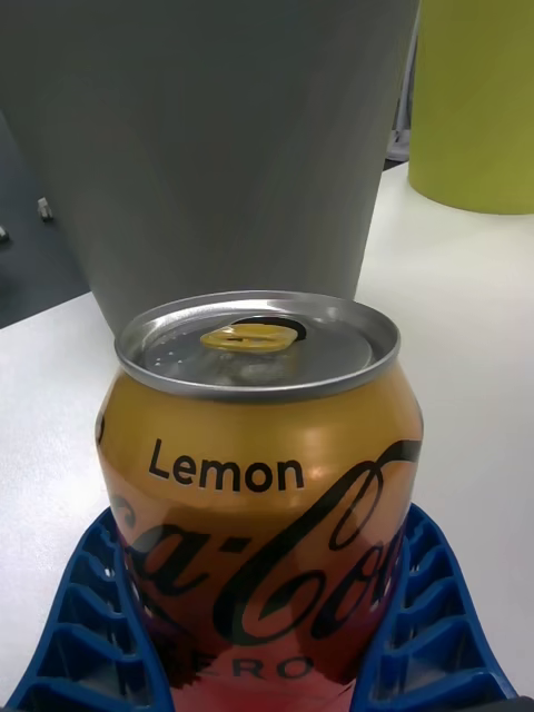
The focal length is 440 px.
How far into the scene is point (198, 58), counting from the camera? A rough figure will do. I'd estimate 5 in.
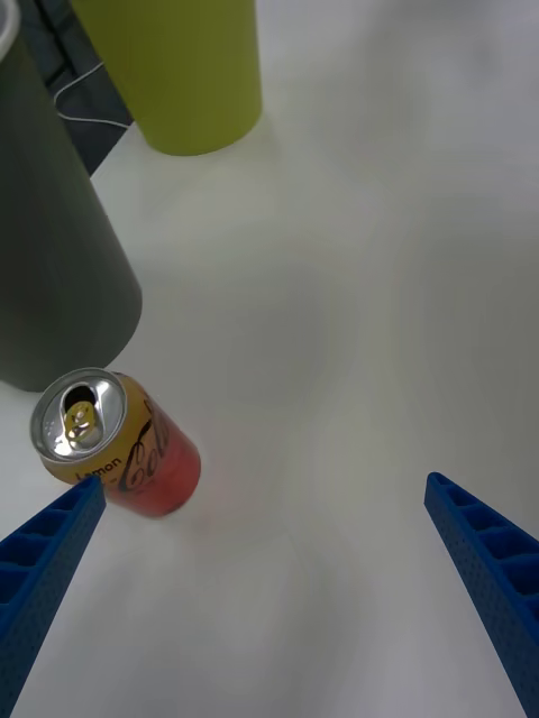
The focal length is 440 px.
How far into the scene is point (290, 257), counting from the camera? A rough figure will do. I'd estimate 16 in.
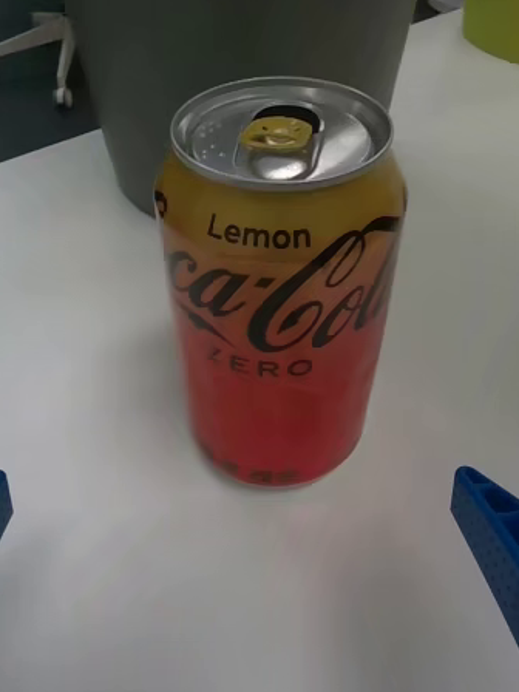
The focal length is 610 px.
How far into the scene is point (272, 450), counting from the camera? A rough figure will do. I'd estimate 7 in.
